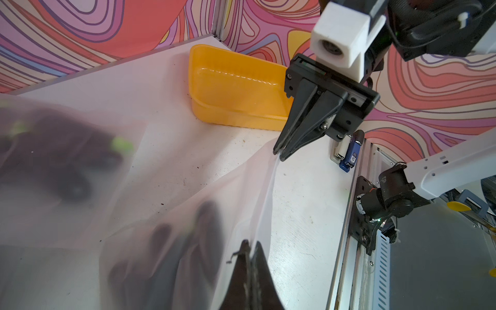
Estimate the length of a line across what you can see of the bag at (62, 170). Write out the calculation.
Actual size: about 24.7 cm
Edge pixels: (49, 246), (73, 109)
Size in the image = sqrt((73 - 49)^2 + (246 - 109)^2) = 139 px
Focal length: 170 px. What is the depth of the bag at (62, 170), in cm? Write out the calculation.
Depth = focal length * actual size / size in the image = 170 * 24.7 / 139 = 30.2 cm
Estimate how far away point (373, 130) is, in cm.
64.1
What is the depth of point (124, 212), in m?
0.293
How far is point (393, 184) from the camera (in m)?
0.383
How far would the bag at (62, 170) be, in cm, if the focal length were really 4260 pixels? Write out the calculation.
Depth = focal length * actual size / size in the image = 4260 * 24.7 / 139 = 757.0 cm
